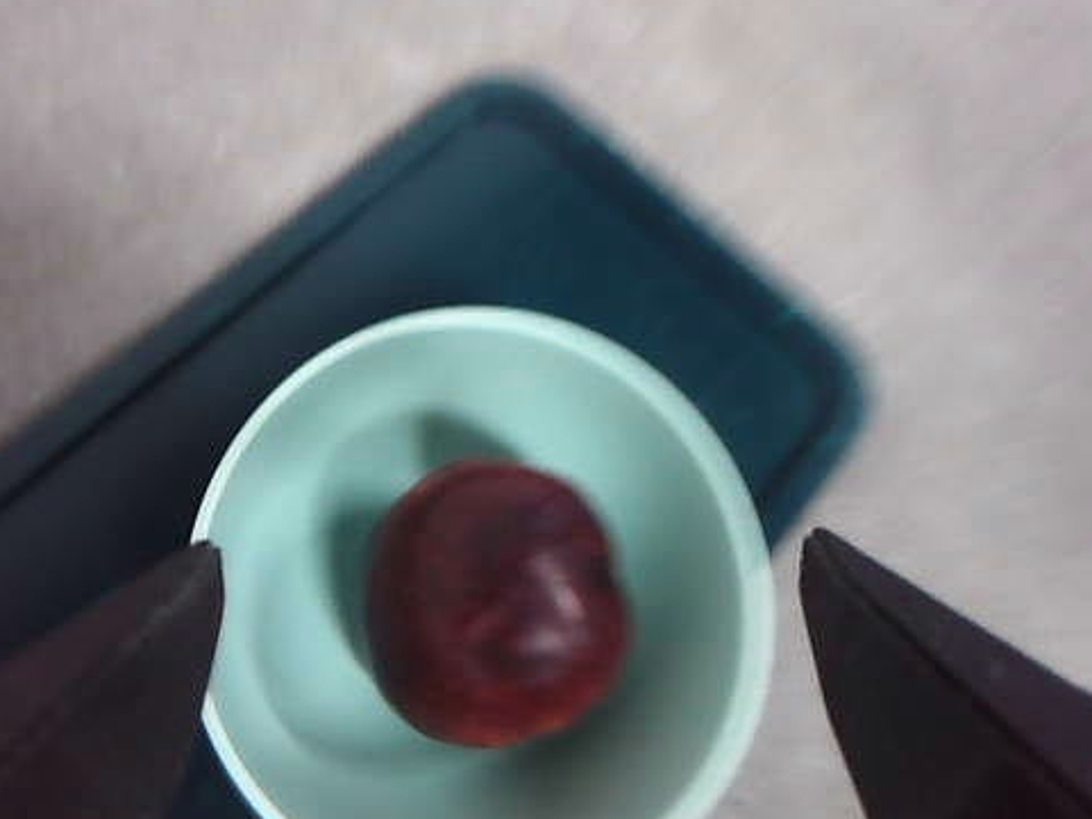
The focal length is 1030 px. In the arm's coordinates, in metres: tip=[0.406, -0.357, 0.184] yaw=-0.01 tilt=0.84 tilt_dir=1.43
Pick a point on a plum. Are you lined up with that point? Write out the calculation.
Plum: at (493, 602)
Where the gripper would land, going straight down: (456, 682)
Gap right in the image ≈ 0.007 m
Gap up in the image ≈ 0.015 m
Image right, in the arm's axes = (cos(yaw), sin(yaw)) = (cos(-0.01), sin(-0.01)) = (1.000, -0.010)
Image up, in the arm's axes = (-sin(yaw), cos(yaw)) = (0.010, 1.000)
Move = gap right × image right + gap up × image up = 0.007 × (1.000, -0.010) + 0.015 × (0.010, 1.000) = (0.007, 0.015) m
Goal = tip + move = (0.406, -0.357) + (0.007, 0.015) = (0.413, -0.342) m
Length of the move = √(0.007² + 0.015²) = 0.017 m
Lined up (within 0.02 m)? 0.017 < 0.02, so yes
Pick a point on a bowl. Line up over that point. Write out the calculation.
Bowl: at (282, 454)
Where the gripper would land, going straight down: (456, 682)
Gap right in the image ≈ -0.041 m
Gap up in the image ≈ 0.051 m
Image right, in the arm's axes = (cos(yaw), sin(yaw)) = (cos(-0.01), sin(-0.01)) = (1.000, -0.010)
Image up, in the arm's axes = (-sin(yaw), cos(yaw)) = (0.010, 1.000)
Move = gap right × image right + gap up × image up = -0.041 × (1.000, -0.010) + 0.051 × (0.010, 1.000) = (-0.040, 0.051) m
Goal = tip + move = (0.406, -0.357) + (-0.040, 0.051) = (0.366, -0.306) m
Length of the move = √((-0.040)² + 0.051²) = 0.065 m
Lined up before moving (within 0.02 m)? 0.065 ≥ 0.02, so no
